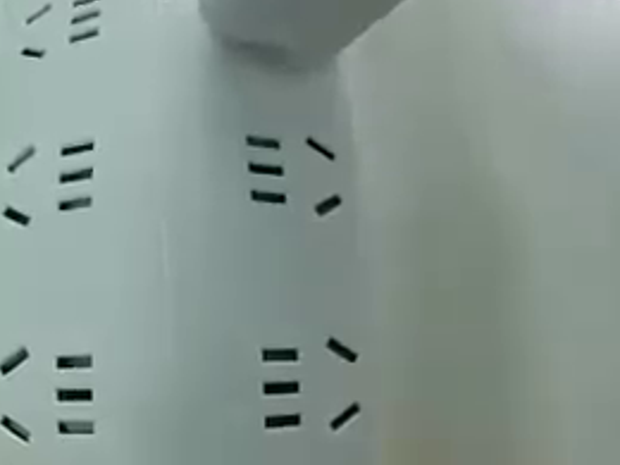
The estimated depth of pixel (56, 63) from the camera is 3.8 in.
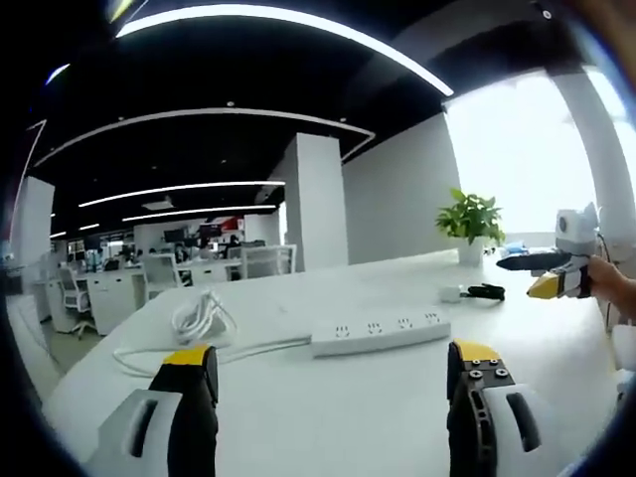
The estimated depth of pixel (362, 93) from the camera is 82.2 in.
